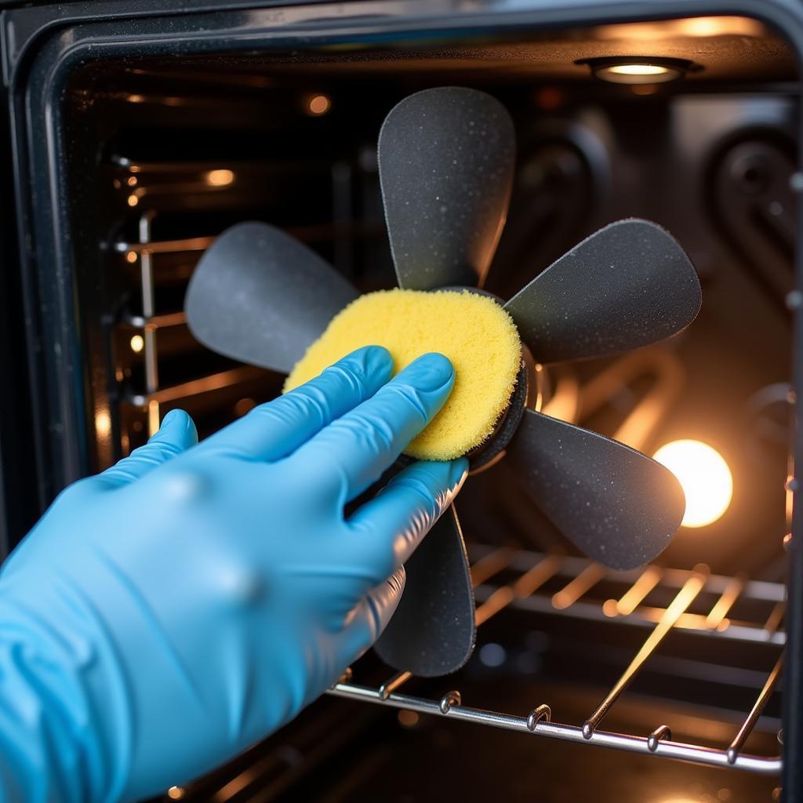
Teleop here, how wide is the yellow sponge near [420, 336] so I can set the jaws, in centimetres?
Somewhere near 7.7 cm.

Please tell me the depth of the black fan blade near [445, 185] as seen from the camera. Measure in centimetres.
Estimated at 62.6 cm.

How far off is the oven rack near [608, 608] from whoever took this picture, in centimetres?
85.5 cm.

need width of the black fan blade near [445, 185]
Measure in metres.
I'd estimate 0.054 m.

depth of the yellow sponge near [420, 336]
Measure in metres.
0.616 m, roughly.

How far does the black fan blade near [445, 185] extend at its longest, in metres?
0.083 m.

